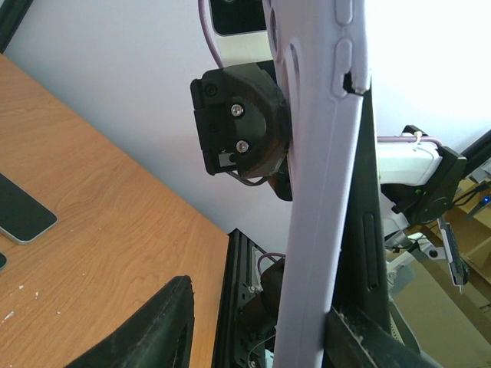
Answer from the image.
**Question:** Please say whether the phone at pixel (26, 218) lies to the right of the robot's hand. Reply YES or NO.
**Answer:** NO

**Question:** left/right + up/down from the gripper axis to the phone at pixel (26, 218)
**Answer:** left 11.4 in and down 5.2 in

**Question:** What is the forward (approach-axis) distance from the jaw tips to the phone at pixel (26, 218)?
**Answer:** 10.2 in

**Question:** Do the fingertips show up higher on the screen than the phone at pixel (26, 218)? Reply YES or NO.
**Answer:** NO

